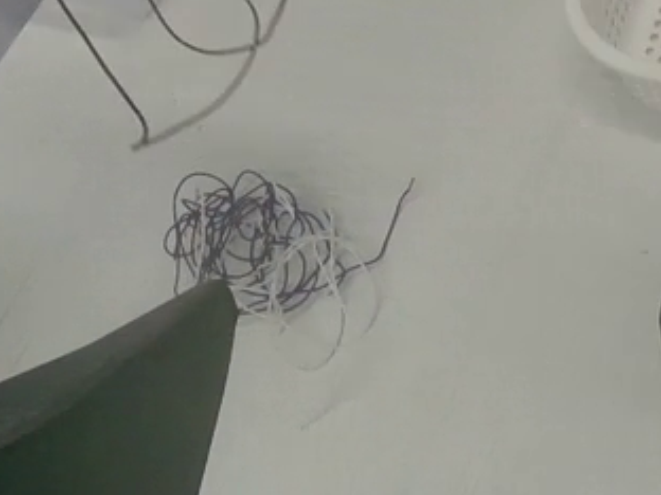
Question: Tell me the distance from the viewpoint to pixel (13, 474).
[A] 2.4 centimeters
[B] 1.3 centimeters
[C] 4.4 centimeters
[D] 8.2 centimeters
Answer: D

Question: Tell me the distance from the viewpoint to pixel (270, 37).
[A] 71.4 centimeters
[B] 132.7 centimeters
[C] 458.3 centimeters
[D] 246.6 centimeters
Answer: A

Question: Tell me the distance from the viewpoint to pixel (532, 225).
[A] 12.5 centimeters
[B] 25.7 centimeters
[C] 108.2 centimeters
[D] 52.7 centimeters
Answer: D

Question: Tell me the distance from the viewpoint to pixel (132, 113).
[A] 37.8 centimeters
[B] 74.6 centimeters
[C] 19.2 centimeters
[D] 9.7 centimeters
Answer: B

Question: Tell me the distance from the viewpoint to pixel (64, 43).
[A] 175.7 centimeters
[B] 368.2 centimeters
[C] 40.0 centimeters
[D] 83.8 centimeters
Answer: D

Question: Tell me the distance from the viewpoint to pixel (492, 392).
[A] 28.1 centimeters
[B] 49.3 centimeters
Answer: B

